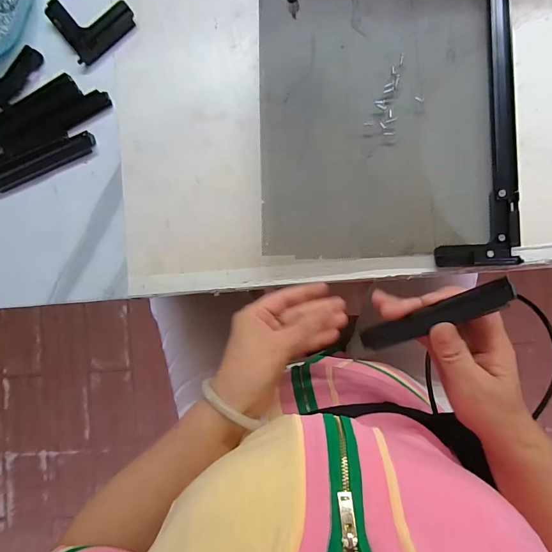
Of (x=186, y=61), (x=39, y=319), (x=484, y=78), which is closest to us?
(x=484, y=78)

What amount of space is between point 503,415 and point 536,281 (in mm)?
955

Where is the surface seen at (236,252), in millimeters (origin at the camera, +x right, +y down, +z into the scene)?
(-41, -24, 379)

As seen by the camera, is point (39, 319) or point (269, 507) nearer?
point (269, 507)

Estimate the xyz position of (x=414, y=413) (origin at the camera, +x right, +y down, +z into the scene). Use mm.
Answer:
(152, 150, 385)

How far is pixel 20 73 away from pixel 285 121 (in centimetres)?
30.2

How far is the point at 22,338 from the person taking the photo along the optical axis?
3.957 feet

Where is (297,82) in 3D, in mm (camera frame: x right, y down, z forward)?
(23, -200, 378)

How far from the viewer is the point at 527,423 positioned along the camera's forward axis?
0.276m

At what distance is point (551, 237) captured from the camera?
33.5cm

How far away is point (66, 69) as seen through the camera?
1.335ft

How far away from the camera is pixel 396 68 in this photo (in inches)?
14.44

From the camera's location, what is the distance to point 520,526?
223 millimetres

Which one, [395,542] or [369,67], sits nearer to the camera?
[395,542]

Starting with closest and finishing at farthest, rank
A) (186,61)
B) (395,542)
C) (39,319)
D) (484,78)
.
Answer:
(395,542) → (484,78) → (186,61) → (39,319)

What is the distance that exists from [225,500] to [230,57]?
407 millimetres

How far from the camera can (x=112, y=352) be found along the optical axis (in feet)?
3.945

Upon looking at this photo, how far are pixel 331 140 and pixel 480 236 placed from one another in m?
0.177

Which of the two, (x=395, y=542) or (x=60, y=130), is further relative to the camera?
(x=60, y=130)

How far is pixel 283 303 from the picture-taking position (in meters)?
0.356

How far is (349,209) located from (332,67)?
148 millimetres

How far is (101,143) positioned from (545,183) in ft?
1.497

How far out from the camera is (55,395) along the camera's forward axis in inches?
46.45
